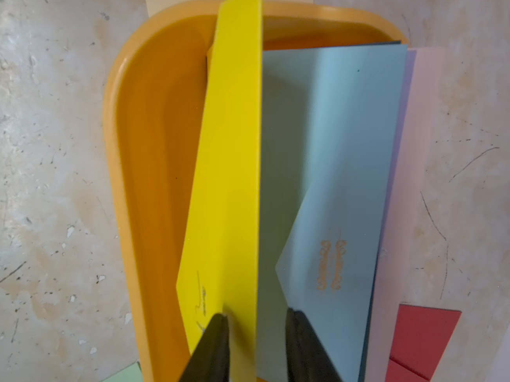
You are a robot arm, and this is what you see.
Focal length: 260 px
<question>Does the extended centerline of the gripper come within 40 millimeters of the pink envelope at pixel 415,155? Write 1 for yes and 0 for no.</question>
<answer>0</answer>
<question>How long is a straight line from the fingertips to the light blue envelope at pixel 330,135?</question>
<answer>about 91 millimeters</answer>
<question>How much reach is still needed along the approach axis to get level with the pink envelope at pixel 415,155?</question>
<answer>about 71 millimeters</answer>
